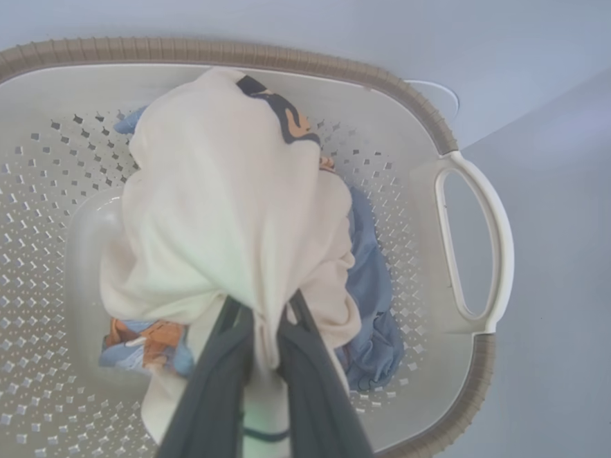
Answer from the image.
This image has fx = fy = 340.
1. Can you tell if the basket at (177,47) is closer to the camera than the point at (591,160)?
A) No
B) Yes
B
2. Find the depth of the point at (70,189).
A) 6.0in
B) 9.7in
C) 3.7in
B
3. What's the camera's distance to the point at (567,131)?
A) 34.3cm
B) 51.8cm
B
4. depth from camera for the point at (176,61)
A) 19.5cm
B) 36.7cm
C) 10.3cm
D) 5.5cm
A
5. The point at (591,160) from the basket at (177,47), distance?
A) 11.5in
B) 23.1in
B
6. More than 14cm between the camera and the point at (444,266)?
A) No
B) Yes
B
